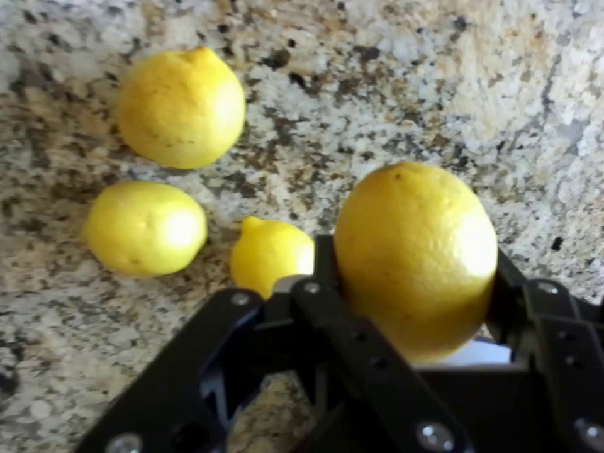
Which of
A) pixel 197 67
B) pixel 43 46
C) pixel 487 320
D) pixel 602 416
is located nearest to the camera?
pixel 602 416

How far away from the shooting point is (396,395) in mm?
77

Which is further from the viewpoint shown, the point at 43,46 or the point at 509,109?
the point at 509,109

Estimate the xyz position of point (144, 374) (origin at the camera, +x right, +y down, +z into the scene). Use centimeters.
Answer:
(-3.1, 2.9, 9.2)

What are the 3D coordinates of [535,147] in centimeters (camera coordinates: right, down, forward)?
(16.6, -5.6, 32.2)

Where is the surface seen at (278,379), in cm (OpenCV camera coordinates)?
(-1.9, 12.7, 38.4)

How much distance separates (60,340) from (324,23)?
11.50 inches

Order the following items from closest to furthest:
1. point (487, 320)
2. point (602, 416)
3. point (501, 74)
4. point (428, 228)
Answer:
point (602, 416) → point (428, 228) → point (487, 320) → point (501, 74)

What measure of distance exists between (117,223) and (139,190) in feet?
0.08

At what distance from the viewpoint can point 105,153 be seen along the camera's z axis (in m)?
0.30

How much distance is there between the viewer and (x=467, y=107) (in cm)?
30.5

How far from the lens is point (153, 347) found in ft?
1.19

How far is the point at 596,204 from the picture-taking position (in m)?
0.35

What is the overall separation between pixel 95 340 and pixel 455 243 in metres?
0.31

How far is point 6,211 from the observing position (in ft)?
1.00

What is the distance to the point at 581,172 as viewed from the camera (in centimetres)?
33.4

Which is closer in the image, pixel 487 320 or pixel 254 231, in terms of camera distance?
pixel 487 320

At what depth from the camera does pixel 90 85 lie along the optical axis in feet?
0.92

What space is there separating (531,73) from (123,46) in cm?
25.6

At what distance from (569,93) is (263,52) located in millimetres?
207

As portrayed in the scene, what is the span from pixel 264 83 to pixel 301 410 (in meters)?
0.28

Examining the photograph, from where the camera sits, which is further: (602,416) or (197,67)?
(197,67)

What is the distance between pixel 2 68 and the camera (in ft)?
0.89
